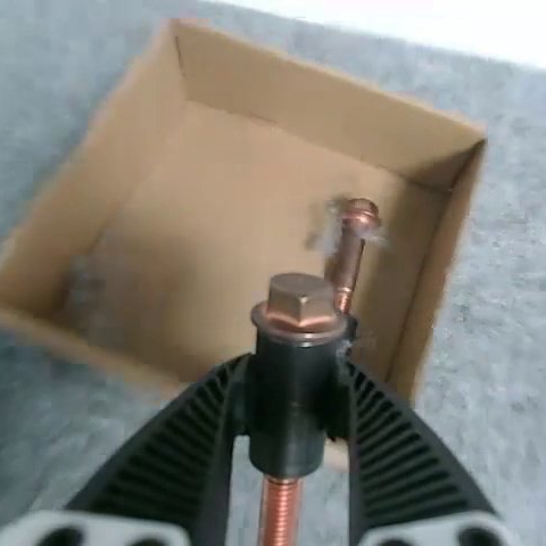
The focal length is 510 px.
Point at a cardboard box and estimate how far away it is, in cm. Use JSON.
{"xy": [206, 164], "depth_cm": 26.3}
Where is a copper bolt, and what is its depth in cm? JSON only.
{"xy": [279, 501], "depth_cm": 12.0}
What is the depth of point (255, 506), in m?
0.204
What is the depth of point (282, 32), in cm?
30.7
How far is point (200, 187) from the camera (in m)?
0.257
